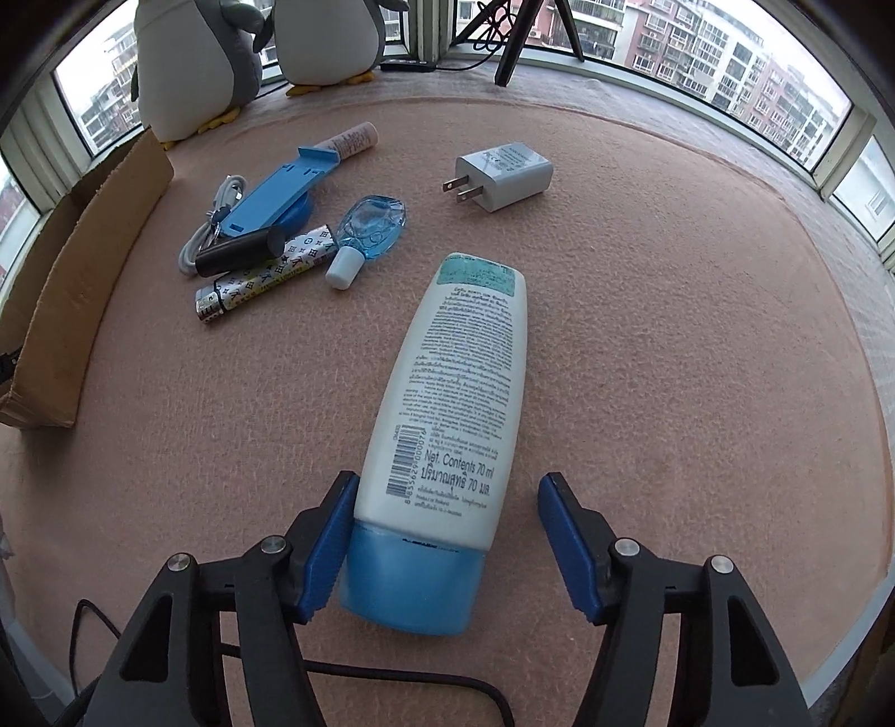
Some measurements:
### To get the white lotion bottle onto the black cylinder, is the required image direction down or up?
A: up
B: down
A

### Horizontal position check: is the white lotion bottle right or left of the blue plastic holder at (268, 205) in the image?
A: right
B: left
A

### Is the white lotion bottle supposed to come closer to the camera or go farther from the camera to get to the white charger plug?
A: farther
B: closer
A

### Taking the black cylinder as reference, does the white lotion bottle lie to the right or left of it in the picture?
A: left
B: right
B

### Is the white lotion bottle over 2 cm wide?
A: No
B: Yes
B

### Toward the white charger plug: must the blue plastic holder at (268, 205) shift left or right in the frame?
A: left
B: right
B

